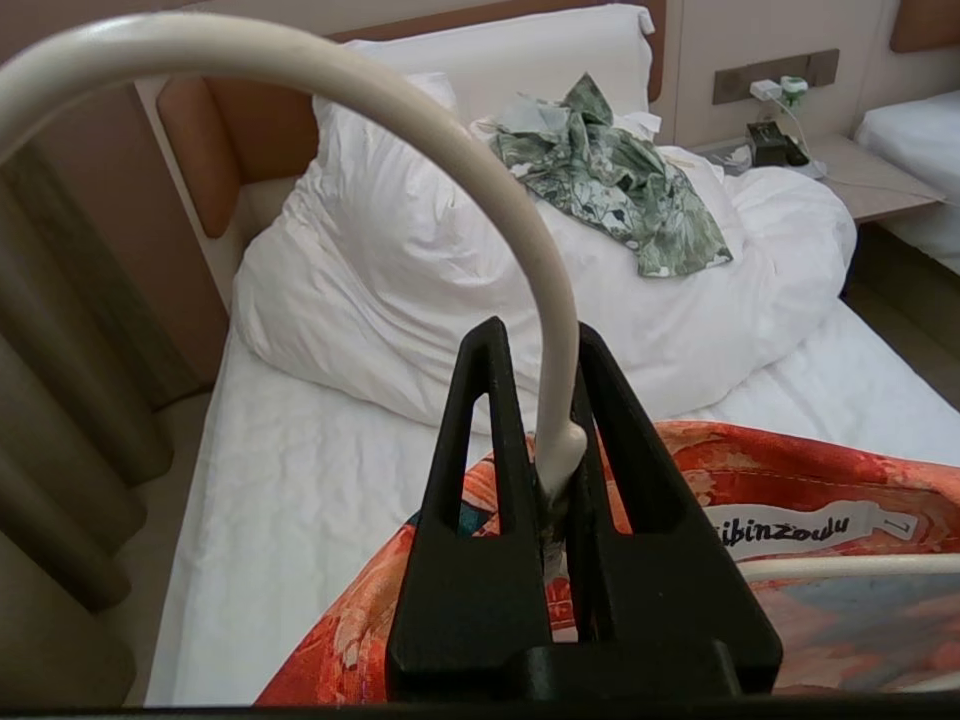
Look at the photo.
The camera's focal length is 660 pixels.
how long the green leafy garment in real life
A) 386 millimetres
B) 225 millimetres
Answer:
A)
